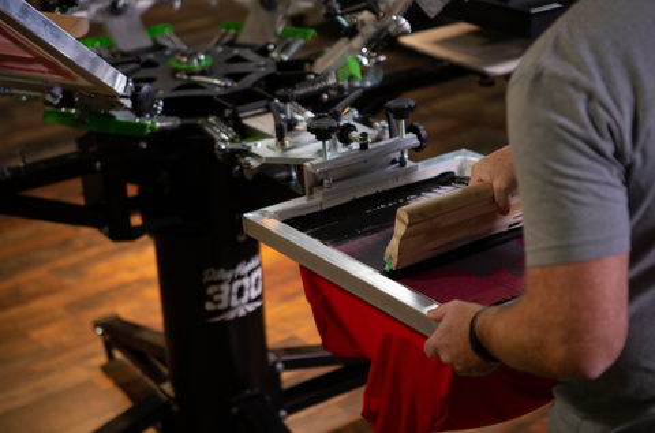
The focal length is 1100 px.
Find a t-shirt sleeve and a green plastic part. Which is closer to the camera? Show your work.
T-shirt sleeve: at (566, 171), depth ≈ 138.0 cm
Green plastic part: at (100, 123), depth ≈ 228.1 cm
Comparison: 138.0 < 228.1
Closer to the camera: t-shirt sleeve
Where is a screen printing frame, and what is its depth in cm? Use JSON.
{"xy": [347, 264], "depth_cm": 179.0}
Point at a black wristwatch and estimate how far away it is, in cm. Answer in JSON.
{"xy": [478, 343], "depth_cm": 153.0}
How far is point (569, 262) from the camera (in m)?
1.387
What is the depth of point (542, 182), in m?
1.395
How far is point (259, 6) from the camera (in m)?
2.936
